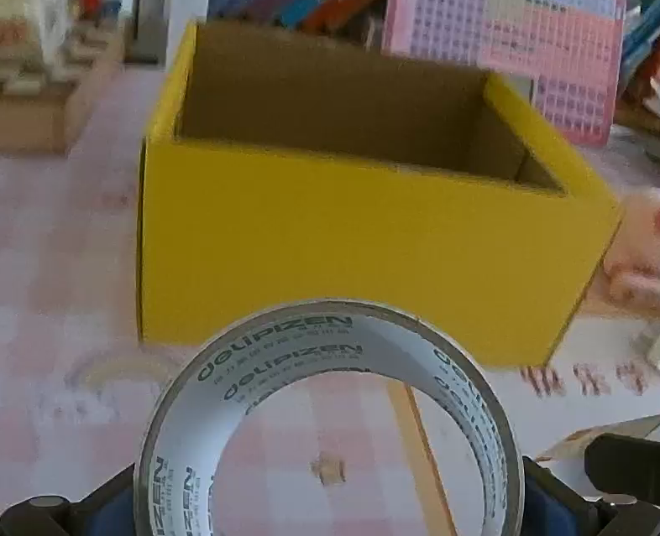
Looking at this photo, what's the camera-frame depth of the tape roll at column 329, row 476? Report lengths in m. It's 0.274 m away.
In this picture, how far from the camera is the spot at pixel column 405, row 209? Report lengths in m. I'd say 0.287 m.
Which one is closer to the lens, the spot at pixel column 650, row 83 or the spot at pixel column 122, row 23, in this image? The spot at pixel column 122, row 23 is nearer.
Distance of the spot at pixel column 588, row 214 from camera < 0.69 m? yes
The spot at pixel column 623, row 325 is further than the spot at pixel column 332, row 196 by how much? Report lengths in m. My estimate is 0.144 m.
